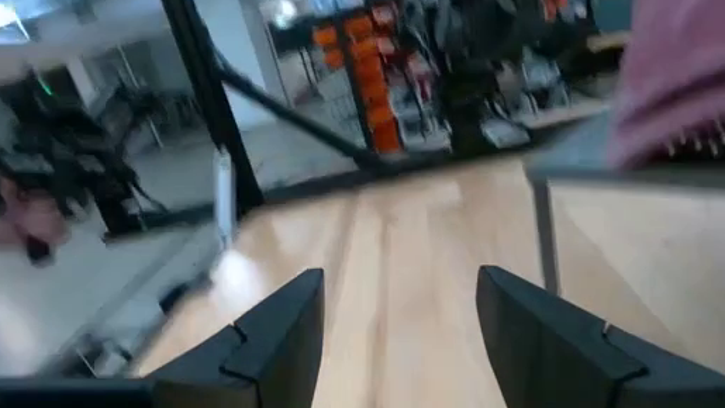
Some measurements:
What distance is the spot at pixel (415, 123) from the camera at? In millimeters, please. About 2335 millimeters.
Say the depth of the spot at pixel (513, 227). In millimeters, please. About 475 millimeters.
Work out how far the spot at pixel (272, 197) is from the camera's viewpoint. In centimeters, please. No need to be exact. About 76 centimeters.
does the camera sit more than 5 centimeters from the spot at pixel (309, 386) Yes.
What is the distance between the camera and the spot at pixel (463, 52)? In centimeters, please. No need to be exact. About 48 centimeters.
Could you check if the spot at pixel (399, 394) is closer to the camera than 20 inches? Yes.
